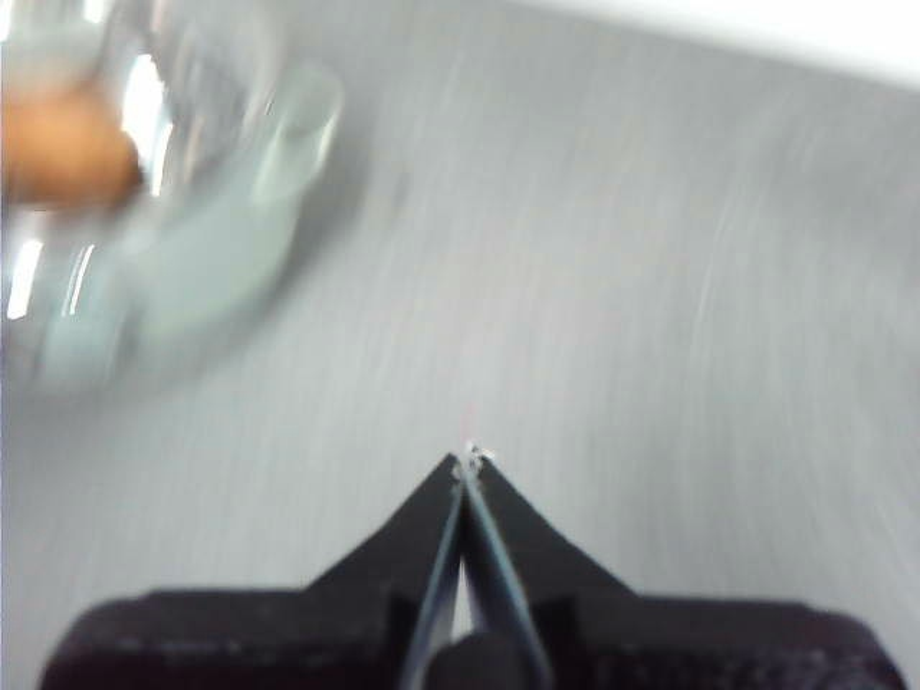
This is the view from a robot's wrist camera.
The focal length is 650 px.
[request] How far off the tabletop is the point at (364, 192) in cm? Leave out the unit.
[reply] 0.0
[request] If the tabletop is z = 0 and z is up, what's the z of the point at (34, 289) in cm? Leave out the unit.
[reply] 11.5
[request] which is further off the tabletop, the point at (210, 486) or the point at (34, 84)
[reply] point at (34, 84)
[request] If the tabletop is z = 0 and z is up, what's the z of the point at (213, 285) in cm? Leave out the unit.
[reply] 7.4
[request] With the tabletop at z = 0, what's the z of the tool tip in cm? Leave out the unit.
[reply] 28.4
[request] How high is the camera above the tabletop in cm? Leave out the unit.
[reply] 41.1
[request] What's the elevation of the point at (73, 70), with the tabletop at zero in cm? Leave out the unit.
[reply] 11.6
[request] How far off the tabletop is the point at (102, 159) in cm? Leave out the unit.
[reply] 10.1
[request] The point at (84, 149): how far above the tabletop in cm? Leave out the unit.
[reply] 11.1
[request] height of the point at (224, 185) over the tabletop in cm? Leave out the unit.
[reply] 13.5
